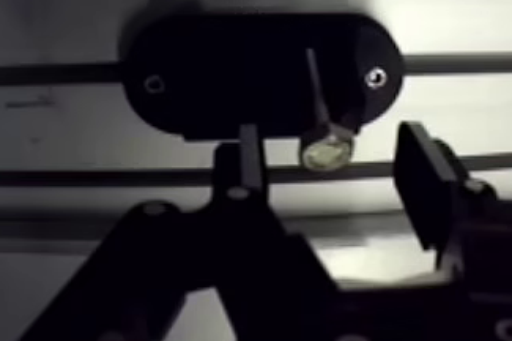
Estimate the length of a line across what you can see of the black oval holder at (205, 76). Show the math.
True size: about 10.3 cm
Edge pixels: (122, 78), (404, 78)
Size in the image = 404 - 122 = 282 px
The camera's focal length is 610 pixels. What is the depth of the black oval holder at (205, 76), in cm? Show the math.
Distance from the camera = focal length * true size / size in the image = 610 * 10.3 / 282 = 22.3 cm
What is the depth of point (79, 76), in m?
0.234
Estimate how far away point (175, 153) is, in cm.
24.6
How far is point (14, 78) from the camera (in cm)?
23.3
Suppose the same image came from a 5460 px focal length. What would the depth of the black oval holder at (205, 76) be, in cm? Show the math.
Distance from the camera = focal length * true size / size in the image = 5460 * 10.3 / 282 = 199.4 cm
